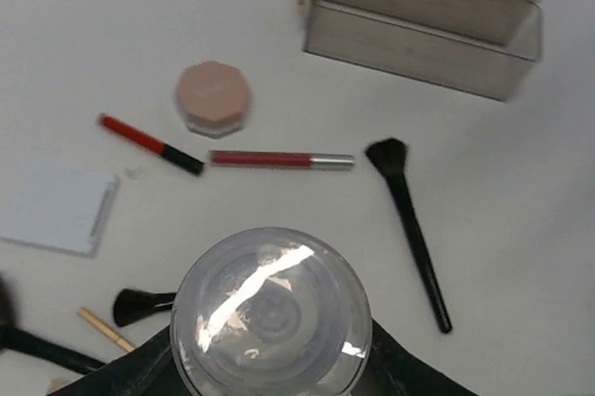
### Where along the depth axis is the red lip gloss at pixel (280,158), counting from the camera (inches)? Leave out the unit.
17.4

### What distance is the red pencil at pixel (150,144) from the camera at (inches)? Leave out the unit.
17.0

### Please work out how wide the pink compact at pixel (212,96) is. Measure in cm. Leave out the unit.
6.6

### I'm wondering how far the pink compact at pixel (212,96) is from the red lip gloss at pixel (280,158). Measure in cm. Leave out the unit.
8.1

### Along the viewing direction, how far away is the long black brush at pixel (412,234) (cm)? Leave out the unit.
43.4

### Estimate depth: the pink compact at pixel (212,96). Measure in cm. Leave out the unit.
43.6

